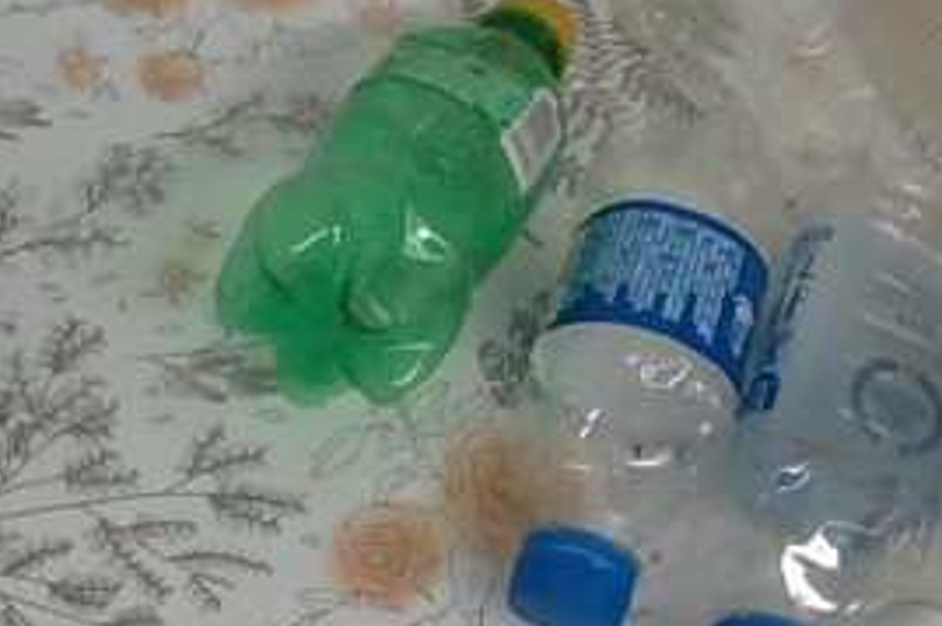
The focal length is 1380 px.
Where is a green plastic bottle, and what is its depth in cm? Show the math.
Location: (355, 267)
Opposite edges: (334, 126), (499, 262)
Apparent size = √((499 - 334)² + (262 - 126)²) = 214 px
True size ≈ 5.6 cm
Distance from the camera = focal length · true size / apparent size = 1380 · 5.6 / 214 = 36.1 cm
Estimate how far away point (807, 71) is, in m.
0.451
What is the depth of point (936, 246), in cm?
41.0
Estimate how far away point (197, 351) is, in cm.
37.9
